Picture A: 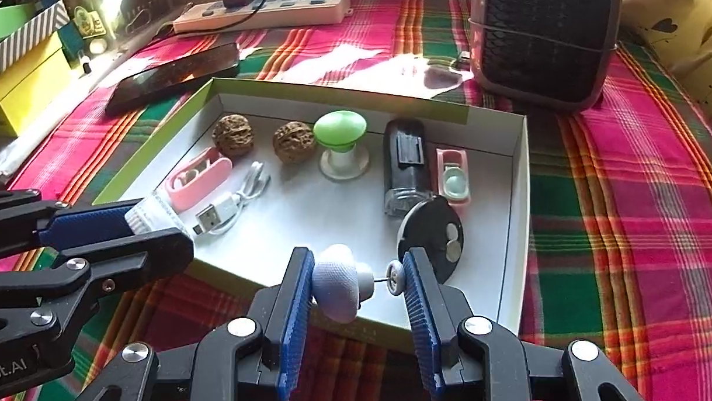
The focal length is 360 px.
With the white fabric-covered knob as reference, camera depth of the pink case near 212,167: farther.
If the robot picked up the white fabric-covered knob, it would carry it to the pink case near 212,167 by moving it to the left in the frame.
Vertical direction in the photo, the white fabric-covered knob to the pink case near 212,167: up.
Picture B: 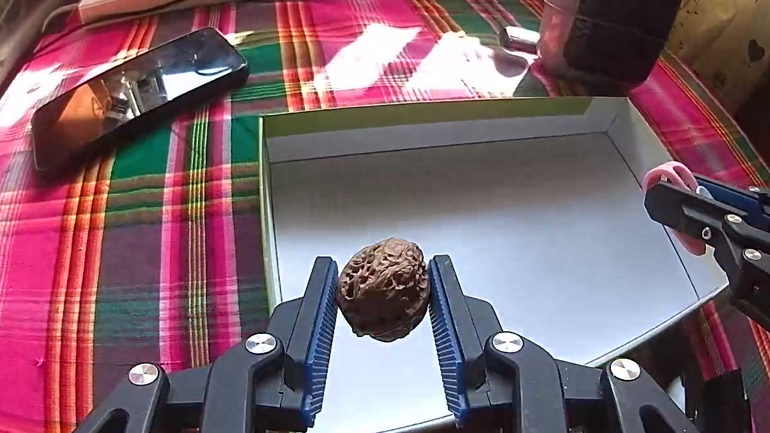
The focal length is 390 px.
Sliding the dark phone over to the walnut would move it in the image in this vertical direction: down.
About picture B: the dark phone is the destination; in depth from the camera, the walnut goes farther
